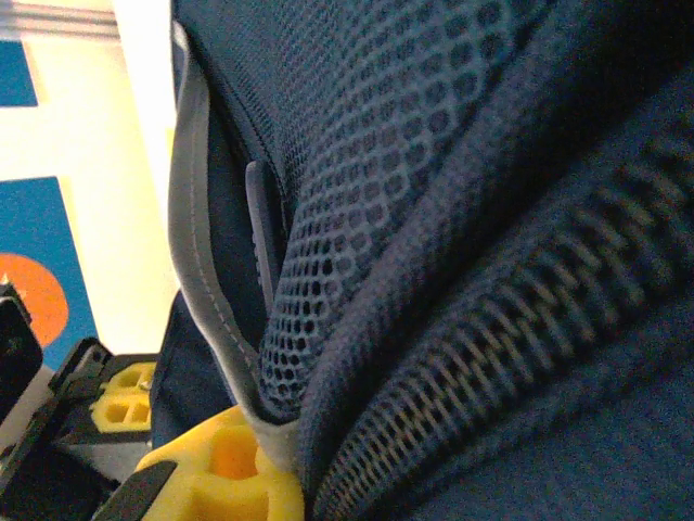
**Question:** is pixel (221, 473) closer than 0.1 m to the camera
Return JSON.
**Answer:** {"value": true}

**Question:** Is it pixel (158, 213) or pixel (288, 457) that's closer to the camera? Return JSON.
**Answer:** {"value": "pixel (288, 457)"}

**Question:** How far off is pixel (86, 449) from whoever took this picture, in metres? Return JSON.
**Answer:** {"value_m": 0.175}

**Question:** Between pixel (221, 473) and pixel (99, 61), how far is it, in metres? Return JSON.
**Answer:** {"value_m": 0.833}

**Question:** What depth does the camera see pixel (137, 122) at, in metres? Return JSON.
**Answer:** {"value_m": 0.733}

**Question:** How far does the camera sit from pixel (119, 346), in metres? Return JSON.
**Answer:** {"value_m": 0.729}

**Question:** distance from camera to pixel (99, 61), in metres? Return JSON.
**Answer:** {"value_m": 0.702}

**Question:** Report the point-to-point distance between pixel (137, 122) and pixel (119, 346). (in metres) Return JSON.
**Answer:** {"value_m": 0.390}

